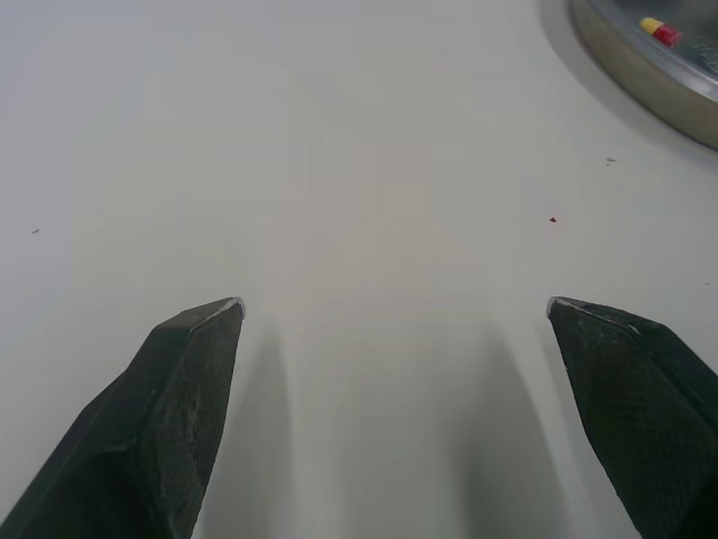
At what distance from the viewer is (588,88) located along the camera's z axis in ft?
0.603

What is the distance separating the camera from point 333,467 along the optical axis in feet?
0.335

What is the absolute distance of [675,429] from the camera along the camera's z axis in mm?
63

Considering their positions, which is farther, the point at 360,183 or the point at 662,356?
the point at 360,183

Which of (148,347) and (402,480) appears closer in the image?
(148,347)

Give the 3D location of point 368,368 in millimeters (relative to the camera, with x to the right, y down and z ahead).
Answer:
(1, 26, 115)

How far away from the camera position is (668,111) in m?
0.174

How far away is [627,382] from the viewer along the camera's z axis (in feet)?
0.240

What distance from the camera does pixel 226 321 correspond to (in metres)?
0.088

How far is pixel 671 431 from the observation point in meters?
0.063

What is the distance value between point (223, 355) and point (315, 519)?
4.2 cm

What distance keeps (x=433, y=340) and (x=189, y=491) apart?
71 mm

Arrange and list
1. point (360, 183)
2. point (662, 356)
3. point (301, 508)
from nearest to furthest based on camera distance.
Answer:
point (662, 356), point (301, 508), point (360, 183)

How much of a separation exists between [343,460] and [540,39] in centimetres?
19.9

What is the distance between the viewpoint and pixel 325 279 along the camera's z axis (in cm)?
12.9

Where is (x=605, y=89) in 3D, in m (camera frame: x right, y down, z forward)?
(0.101, -0.075, 0.184)

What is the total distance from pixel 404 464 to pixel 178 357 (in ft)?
0.201
